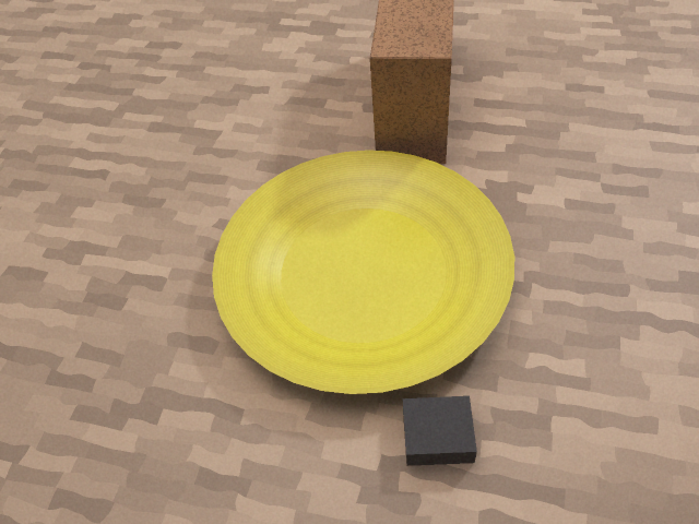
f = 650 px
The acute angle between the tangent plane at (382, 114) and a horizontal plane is 90°.
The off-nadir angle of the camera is 37°.
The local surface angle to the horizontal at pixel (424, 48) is 0°.
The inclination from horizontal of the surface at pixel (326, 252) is 0°.
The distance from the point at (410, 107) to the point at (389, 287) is 122 mm.
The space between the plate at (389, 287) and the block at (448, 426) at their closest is 6 mm.
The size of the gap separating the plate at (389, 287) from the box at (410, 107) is 8 mm.
